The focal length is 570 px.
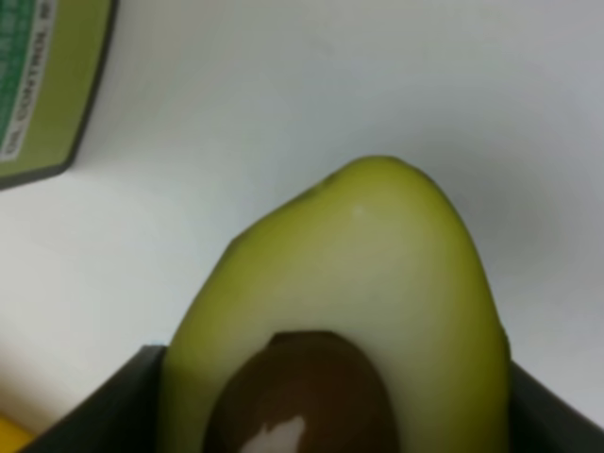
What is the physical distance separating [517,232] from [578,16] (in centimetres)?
5.8

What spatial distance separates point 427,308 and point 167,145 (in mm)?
104

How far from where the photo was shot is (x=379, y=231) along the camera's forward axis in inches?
3.66

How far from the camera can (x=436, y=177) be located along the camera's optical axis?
162 mm

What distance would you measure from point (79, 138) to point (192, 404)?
0.344 feet

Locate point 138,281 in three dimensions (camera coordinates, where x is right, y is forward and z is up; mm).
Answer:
(-51, 180, -16)

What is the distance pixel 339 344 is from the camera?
3.61 inches

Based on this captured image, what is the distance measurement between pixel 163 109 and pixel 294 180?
0.043m

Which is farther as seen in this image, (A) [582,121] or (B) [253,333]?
(A) [582,121]

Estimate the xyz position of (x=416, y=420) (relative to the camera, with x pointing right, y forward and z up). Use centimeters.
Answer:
(1.8, 9.2, -3.0)

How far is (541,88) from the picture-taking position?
0.501ft

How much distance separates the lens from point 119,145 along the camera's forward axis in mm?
170

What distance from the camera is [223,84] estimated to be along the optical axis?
162 millimetres

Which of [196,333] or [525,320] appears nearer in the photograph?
[196,333]

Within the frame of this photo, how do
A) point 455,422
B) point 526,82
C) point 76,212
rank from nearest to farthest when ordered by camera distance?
point 455,422 → point 526,82 → point 76,212

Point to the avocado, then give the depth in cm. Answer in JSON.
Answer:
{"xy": [359, 283], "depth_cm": 9.3}

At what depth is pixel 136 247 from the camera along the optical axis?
0.177 meters

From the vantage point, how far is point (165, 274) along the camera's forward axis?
178mm
